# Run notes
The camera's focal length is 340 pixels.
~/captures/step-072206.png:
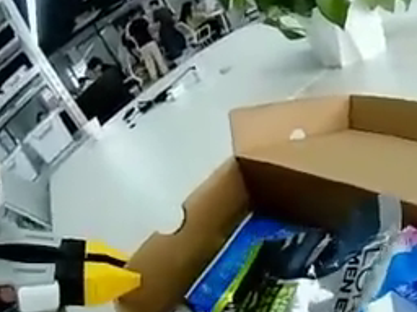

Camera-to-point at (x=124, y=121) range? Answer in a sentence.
The point at (x=124, y=121) lies at roughly 50.6 inches from the camera.

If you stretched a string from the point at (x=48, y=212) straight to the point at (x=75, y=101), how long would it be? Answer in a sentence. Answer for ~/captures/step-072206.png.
The point at (x=48, y=212) and the point at (x=75, y=101) are 60.5 inches apart.

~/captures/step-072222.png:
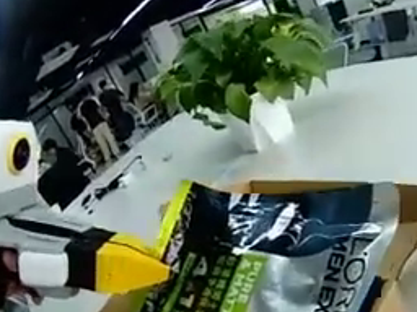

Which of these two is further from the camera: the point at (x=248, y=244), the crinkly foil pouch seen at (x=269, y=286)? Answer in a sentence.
From the camera's viewpoint, the farther of the point at (x=248, y=244) and the crinkly foil pouch seen at (x=269, y=286) is the point at (x=248, y=244).

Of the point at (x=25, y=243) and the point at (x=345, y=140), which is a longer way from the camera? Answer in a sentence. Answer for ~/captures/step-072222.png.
Of the point at (x=25, y=243) and the point at (x=345, y=140), the more remote from the camera is the point at (x=345, y=140).

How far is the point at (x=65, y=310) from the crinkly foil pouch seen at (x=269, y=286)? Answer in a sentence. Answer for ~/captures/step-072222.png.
A string stretched from the point at (x=65, y=310) to the crinkly foil pouch seen at (x=269, y=286) would measure 25.1 inches.

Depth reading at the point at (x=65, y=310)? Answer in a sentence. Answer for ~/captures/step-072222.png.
The point at (x=65, y=310) lies at roughly 25.1 inches from the camera.

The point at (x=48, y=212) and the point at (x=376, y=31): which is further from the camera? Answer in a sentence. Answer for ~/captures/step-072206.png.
Of the pair the point at (x=48, y=212) and the point at (x=376, y=31), the one farther out is the point at (x=48, y=212).

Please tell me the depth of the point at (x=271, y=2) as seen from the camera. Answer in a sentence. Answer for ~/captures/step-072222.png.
Relative to the camera, the point at (x=271, y=2) sits at a depth of 235.1 inches.

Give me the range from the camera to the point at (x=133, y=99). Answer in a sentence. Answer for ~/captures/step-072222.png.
The distance from the camera to the point at (x=133, y=99) is 237.1 inches.

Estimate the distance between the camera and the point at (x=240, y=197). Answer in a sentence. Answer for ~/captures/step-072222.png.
Seen from the camera, the point at (x=240, y=197) lies at a depth of 8.7 inches.

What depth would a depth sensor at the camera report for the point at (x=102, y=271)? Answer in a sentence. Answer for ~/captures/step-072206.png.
As far as I can tell, the point at (x=102, y=271) is 9.1 inches from the camera.

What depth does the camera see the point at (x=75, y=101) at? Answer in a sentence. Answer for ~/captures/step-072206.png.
The scene depth at the point at (x=75, y=101) is 97.1 inches.

